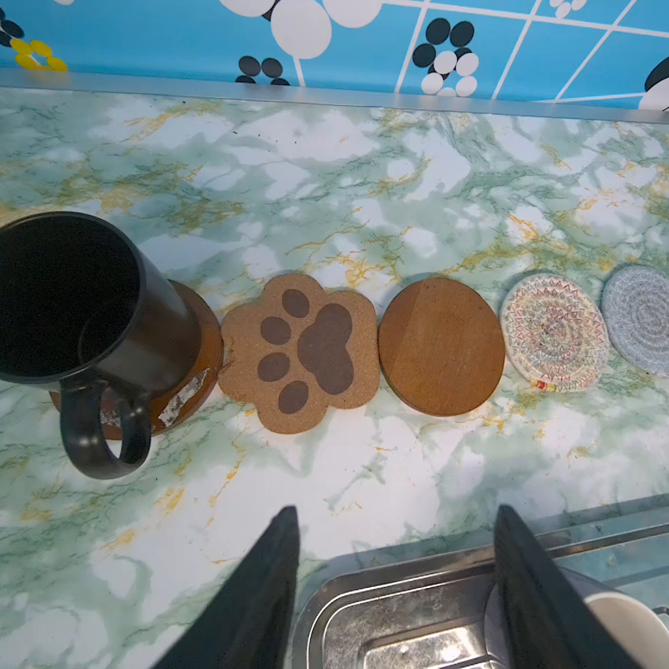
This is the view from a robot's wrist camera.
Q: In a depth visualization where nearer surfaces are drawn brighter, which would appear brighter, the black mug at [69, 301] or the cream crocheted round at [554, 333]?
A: The black mug
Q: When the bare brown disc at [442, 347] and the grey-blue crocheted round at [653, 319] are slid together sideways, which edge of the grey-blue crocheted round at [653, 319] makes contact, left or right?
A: Left
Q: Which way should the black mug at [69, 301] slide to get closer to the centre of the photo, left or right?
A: Right
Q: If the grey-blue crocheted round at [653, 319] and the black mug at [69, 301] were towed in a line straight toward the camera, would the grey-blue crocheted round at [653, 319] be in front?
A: No
